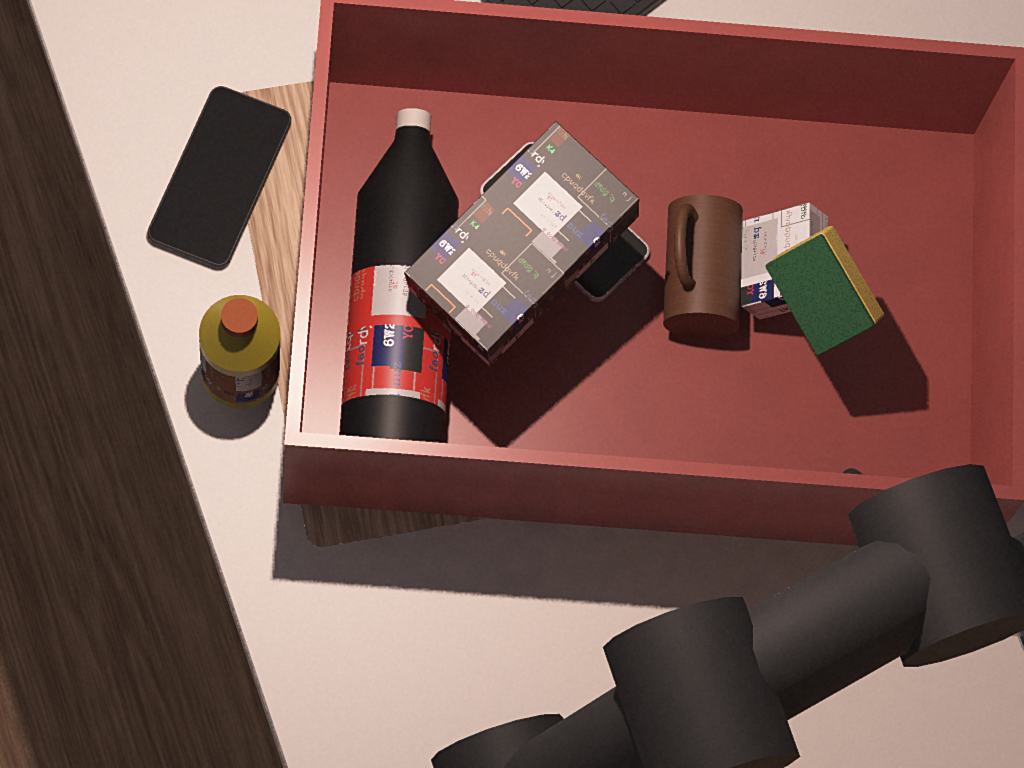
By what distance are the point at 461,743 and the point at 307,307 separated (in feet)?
1.262

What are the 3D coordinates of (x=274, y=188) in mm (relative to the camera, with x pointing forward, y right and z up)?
(2815, -208, 171)

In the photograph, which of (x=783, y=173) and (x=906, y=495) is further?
(x=783, y=173)

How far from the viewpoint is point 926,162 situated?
2.868 m

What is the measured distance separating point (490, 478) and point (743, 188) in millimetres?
401

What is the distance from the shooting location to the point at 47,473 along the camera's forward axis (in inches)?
145.29

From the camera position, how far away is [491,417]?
276.3 cm

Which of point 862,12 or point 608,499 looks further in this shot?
point 862,12

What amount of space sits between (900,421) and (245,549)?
57.7 centimetres

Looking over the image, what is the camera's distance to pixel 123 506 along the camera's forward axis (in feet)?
12.090

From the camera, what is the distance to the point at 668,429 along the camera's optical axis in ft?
9.094

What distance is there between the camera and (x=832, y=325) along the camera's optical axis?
2687mm

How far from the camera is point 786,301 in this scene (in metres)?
2.696

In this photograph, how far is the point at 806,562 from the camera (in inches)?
108.15

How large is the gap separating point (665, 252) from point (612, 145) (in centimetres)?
11.0

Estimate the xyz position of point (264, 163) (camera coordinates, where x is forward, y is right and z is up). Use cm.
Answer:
(281.3, -21.7, 19.3)
